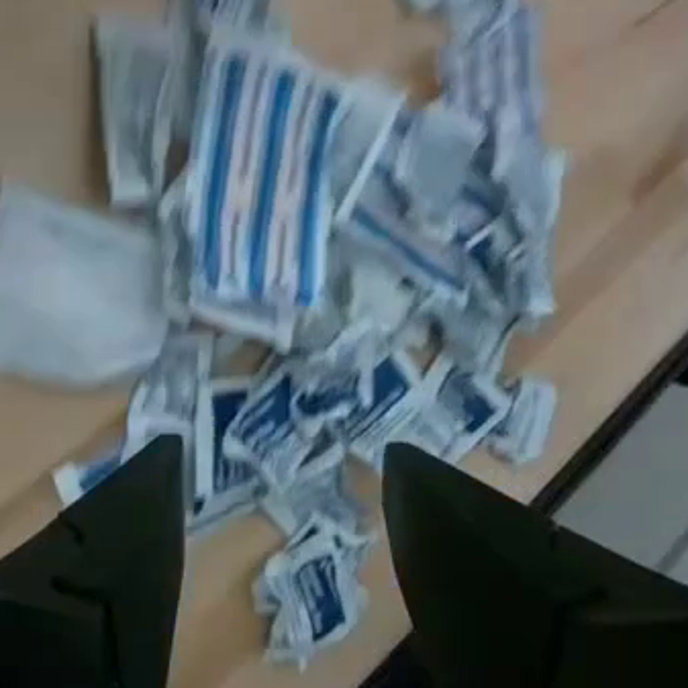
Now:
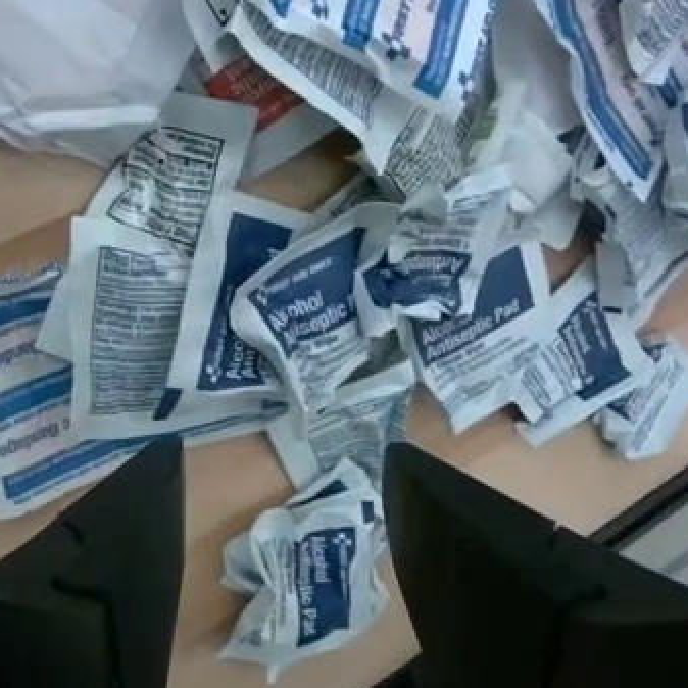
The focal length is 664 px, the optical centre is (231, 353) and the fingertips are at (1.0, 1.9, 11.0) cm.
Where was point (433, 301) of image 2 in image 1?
[343, 404]
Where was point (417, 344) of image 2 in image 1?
[340, 431]
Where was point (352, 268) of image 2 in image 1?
[287, 401]
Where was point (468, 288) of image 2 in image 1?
[364, 389]
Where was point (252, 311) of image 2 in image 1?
[234, 442]
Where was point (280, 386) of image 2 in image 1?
[261, 479]
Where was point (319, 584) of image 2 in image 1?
[318, 597]
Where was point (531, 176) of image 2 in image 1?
[388, 312]
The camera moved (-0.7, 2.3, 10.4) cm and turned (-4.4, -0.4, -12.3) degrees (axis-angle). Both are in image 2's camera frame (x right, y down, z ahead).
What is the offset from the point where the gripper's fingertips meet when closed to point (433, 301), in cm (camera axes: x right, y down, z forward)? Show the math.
Match in image 1: (343, 404)
Lens distortion: small
With the camera's turn undone = (343, 404) rotated by (4.4, 0.4, 12.3) degrees = (339, 376)
Disparity in x = 339 − 433 = -94 px
Pixels from centre = 339 − 231 = 108 px
Depth = (focal length × move right − pixels from centre × move ahead) / disparity = (664 × (-0.7) − 108 × 10.4) / (-94) = (-464.8 − 1123.2) / (-94) = -1588 / (-94) = 16.9 cm
Right of the camera = (x − centre x) × depth / focal length = (433 − 231) × 16.9 / 664 = 5.1 cm
Down from the camera = (y − centre y) × depth / focal length = (301 − 353) × 16.9 / 664 = -1.3 cm
From the fingertips = (right, down, depth) − fingertips = (5.1, -1.3, 16.9) − (1.0, 1.9, 11.0) = (4.1, -3.2, 5.9) cm
Would closing now pinch that exact spot? no
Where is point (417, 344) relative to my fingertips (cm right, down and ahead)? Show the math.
Match in image 1: (340, 431)
Lens distortion: small
With the camera's turn undone = (340, 431) rotated by (4.4, 0.4, 12.3) degrees = (330, 402)
Disparity in x = 330 − 417 = -87 px
Pixels from centre = 330 − 231 = 99 px
Depth = (focal length × move right − pixels from centre × move ahead) / disparity = (664 × (-0.7) − 99 × 10.4) / (-87) = (-464.8 − 1029.6) / (-87) = -1494.4 / (-87) = 17.2 cm
Right of the camera = (x − centre x) × depth / focal length = (417 − 231) × 17.2 / 664 = 4.8 cm
Down from the camera = (y − centre y) × depth / focal length = (344 − 353) × 17.2 / 664 = -0.2 cm
From the fingertips = (right, down, depth) − fingertips = (4.8, -0.2, 17.2) − (1.0, 1.9, 11.0) = (3.8, -2.1, 6.2) cm
Would closing now pinch that exact spot? no
